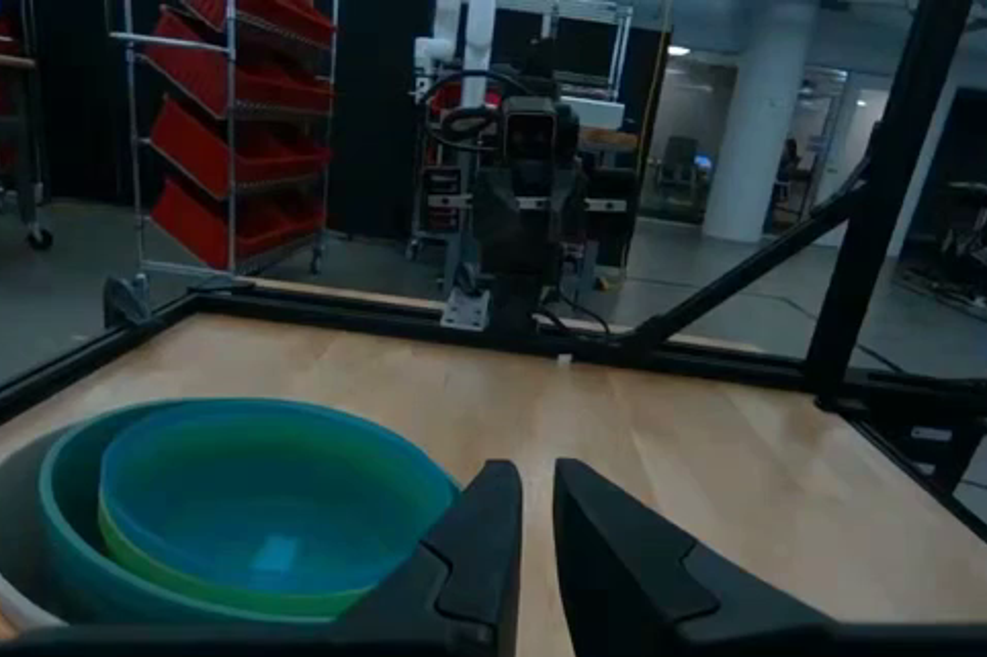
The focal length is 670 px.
| the teal bowl at (x=275, y=500) lateral side vs the fingertips | left |
| forward fingertip travel left to the teal bowl at (x=275, y=500) | 0.164 meters |
| Image up/down needed from the gripper axis for the teal bowl at (x=275, y=500) | down |
